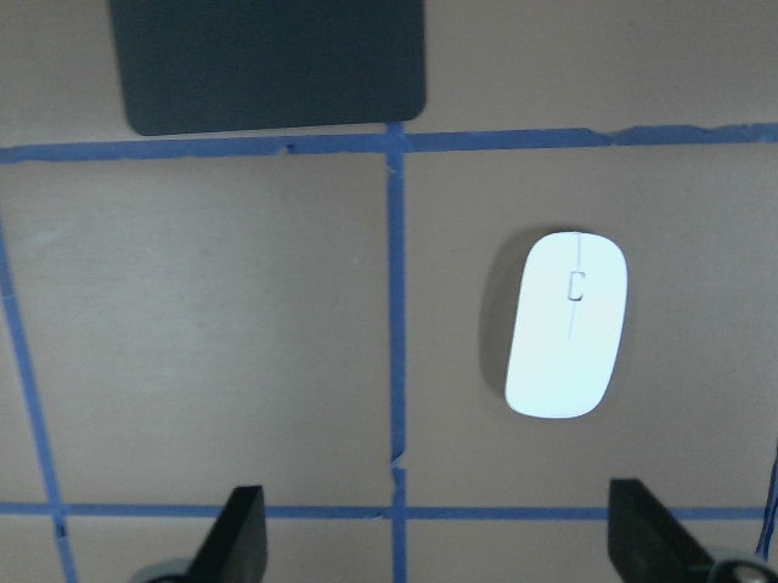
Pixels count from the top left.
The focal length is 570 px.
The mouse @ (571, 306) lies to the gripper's right.
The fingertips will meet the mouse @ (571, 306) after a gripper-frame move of 3.3 inches to the right, 1.3 inches up and 5.9 inches forward.
